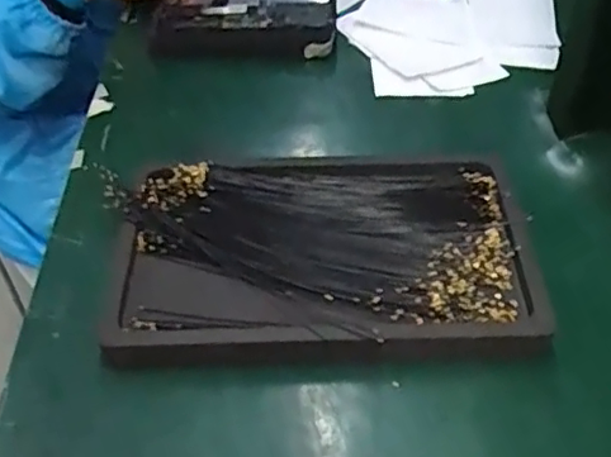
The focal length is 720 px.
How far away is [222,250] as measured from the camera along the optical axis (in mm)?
439

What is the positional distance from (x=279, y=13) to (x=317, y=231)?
25.1cm

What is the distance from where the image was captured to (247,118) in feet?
1.918

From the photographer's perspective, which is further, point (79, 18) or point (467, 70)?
point (79, 18)

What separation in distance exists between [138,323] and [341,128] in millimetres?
243

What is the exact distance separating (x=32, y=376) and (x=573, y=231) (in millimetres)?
329

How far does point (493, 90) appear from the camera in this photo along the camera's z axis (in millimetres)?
586

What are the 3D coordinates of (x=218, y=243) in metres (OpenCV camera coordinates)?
(-0.053, 0.010, 0.444)

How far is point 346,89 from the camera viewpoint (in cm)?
58.2

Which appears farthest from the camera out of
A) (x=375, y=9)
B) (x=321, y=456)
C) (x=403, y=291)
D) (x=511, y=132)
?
(x=375, y=9)

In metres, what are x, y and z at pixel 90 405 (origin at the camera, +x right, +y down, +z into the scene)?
(-0.113, 0.094, 0.376)

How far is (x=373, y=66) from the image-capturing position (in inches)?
23.36

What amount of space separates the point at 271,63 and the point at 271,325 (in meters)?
0.277

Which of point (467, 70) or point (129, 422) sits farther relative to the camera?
point (467, 70)

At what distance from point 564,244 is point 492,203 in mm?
53

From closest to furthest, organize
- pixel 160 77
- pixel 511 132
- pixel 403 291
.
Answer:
1. pixel 403 291
2. pixel 511 132
3. pixel 160 77

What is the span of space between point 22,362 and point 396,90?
1.138 ft

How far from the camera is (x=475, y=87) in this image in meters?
0.586

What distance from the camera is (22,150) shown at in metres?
0.868

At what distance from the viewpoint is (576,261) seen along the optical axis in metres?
0.421

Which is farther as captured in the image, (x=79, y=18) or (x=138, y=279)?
(x=79, y=18)

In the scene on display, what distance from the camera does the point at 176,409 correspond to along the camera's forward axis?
37.2 cm

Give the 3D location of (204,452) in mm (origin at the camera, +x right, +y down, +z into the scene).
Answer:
(-50, 113, 356)
